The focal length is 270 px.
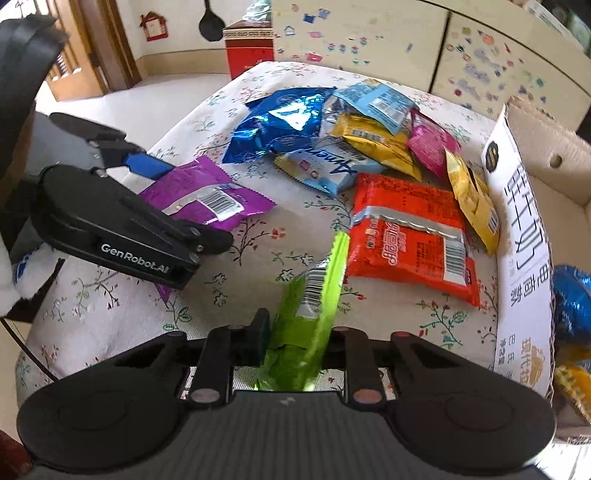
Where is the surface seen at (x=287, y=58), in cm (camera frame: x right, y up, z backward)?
(-0.1, 33.1, -38.5)

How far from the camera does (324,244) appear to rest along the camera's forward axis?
19.3 cm

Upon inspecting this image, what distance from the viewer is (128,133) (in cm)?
78.1

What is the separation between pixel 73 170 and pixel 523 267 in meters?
0.266

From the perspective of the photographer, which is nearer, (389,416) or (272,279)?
(389,416)

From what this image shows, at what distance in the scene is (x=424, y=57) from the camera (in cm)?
28.6

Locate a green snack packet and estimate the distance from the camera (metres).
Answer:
(310, 314), 0.101 metres

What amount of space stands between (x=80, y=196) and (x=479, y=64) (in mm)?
463

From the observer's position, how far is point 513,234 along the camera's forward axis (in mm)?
155

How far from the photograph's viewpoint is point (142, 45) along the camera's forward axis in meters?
0.894

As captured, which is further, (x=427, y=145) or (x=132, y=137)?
(x=132, y=137)

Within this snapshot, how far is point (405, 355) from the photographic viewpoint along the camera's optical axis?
0.073 meters

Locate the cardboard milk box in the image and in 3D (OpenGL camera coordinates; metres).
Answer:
[517,229], at (0.170, 0.017, -0.150)

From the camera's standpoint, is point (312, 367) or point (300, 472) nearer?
point (300, 472)

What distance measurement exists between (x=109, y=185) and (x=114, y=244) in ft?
0.124

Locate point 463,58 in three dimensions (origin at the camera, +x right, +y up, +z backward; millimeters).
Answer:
(248, 275, -256)

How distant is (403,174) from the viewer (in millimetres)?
214

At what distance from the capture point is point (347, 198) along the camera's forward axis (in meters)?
0.212

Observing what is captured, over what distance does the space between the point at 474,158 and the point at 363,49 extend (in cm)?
23.4
